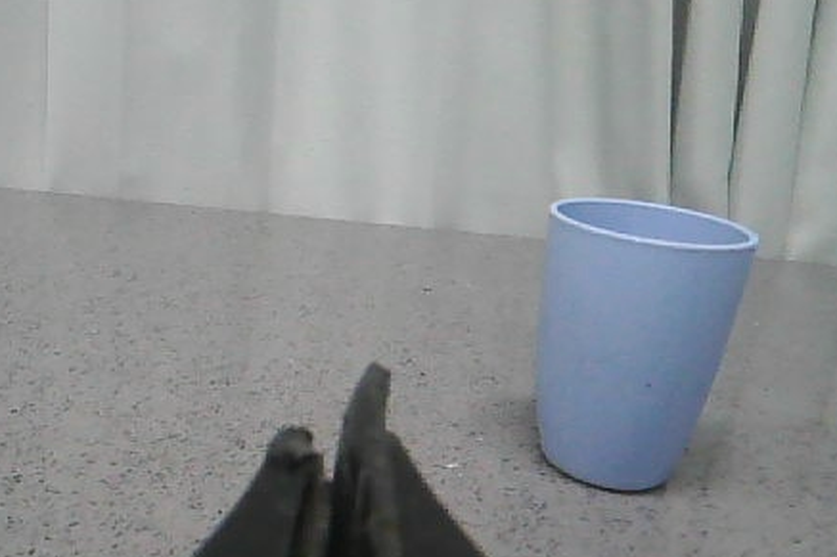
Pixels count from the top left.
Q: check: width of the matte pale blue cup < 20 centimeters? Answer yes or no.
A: yes
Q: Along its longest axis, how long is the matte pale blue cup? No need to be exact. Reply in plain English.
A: 12 centimeters or so.
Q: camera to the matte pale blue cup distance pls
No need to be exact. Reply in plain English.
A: About 34 centimeters from the camera.
